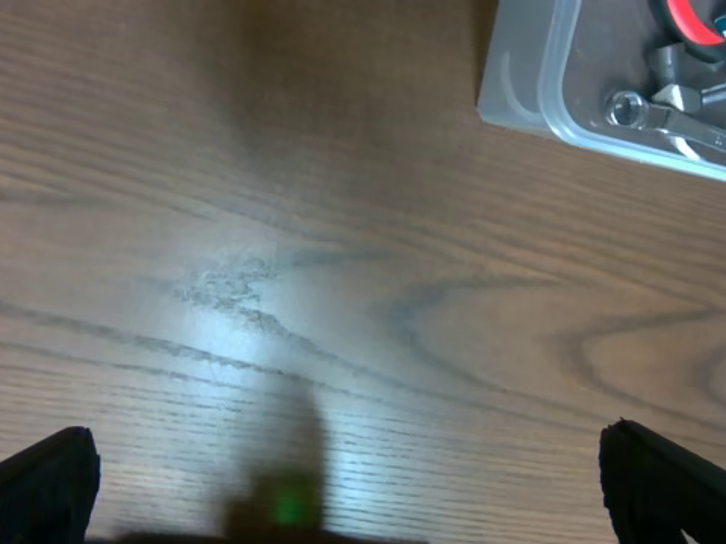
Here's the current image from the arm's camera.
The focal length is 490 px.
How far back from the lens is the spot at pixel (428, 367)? The camera sees the spot at pixel (428, 367) at a depth of 28.7 centimetres.
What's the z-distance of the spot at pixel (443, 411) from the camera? The depth at the spot at pixel (443, 411) is 29.6 centimetres.
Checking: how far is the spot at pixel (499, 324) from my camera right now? The photo places the spot at pixel (499, 324) at a depth of 28.7 centimetres.
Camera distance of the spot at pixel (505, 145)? The spot at pixel (505, 145) sits 26.1 centimetres from the camera.
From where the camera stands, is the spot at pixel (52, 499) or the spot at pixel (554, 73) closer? When the spot at pixel (52, 499) and the spot at pixel (554, 73) are compared by distance to the camera, the closer is the spot at pixel (52, 499).
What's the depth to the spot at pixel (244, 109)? In this image, the depth of the spot at pixel (244, 109) is roughly 23.9 centimetres.
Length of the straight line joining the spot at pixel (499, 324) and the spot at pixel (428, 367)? Measured in 3D, the distance from the spot at pixel (499, 324) to the spot at pixel (428, 367) is 4.9 centimetres.
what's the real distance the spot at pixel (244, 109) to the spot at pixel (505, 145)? From the spot at pixel (244, 109) to the spot at pixel (505, 145) it is 13.6 centimetres.
